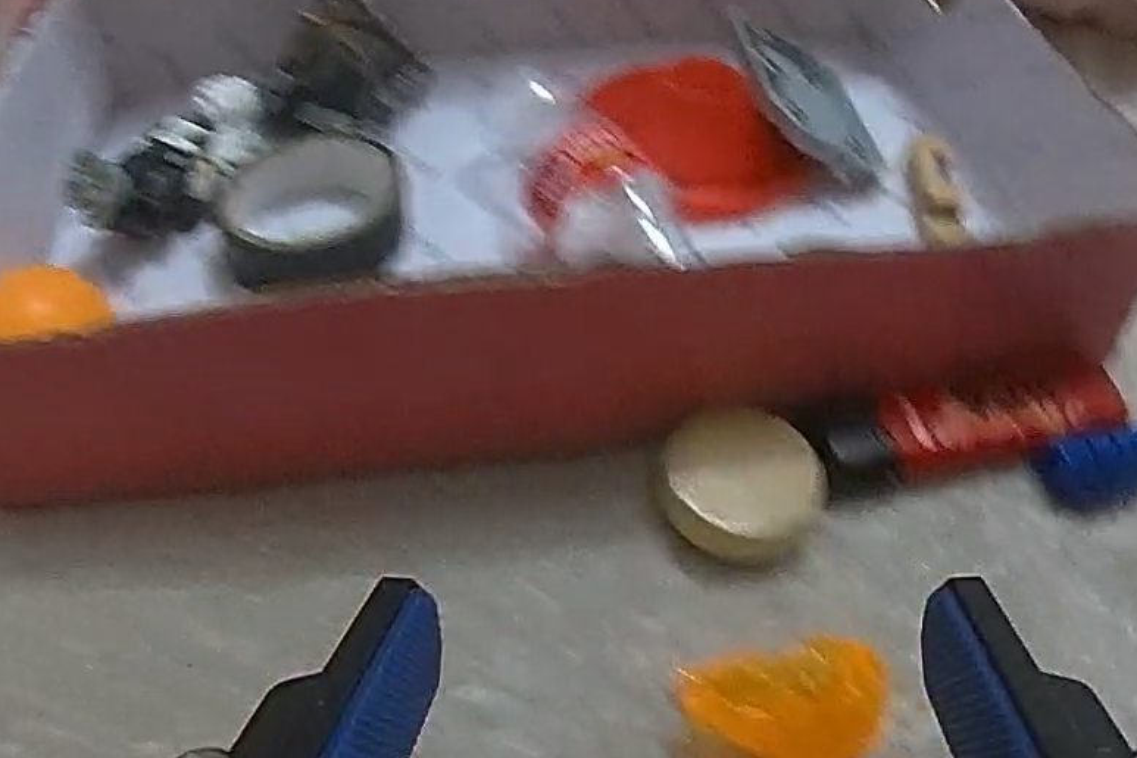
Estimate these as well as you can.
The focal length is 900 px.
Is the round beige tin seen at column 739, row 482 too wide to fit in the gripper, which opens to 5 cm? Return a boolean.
false
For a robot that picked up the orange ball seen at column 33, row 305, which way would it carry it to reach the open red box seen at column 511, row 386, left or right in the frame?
right
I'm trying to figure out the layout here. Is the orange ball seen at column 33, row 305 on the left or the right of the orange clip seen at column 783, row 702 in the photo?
left
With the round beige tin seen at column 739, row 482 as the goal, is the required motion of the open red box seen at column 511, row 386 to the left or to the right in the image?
right
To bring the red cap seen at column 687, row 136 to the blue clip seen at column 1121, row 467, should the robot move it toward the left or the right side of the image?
right
